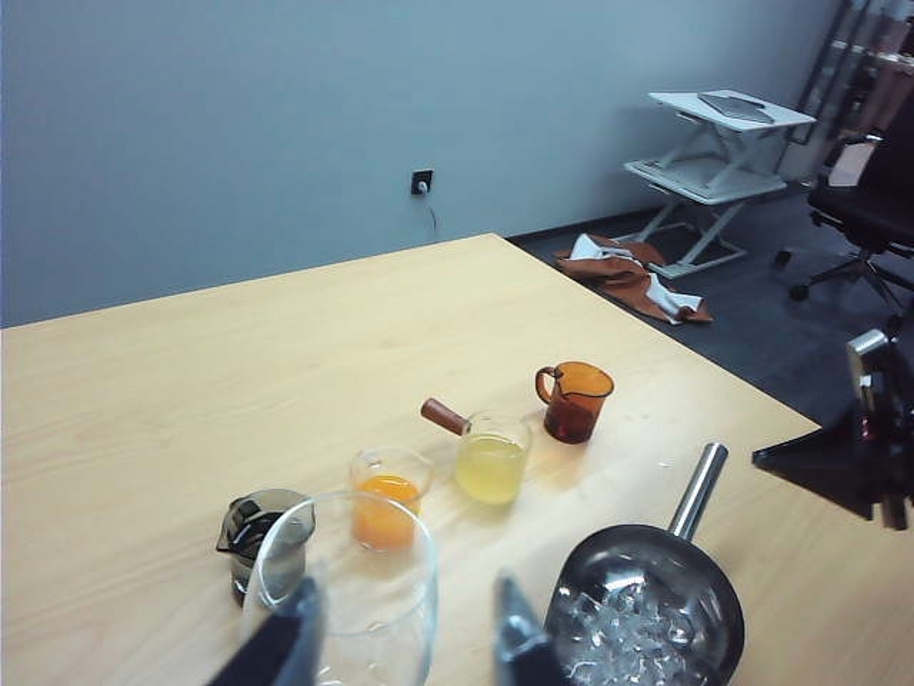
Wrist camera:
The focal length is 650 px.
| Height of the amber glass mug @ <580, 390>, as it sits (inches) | 2.5 |
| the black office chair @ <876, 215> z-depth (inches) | 114.2 |
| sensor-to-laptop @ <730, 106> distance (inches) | 117.4 |
